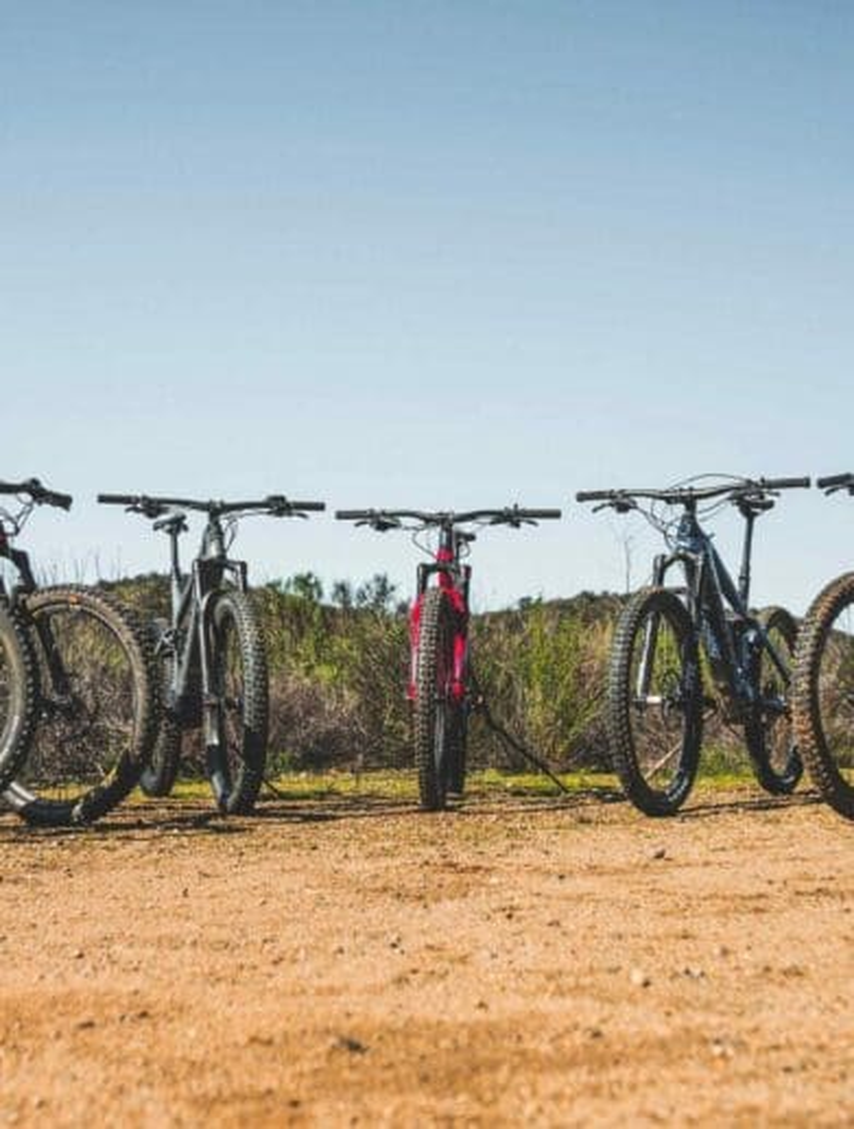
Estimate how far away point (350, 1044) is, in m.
2.902
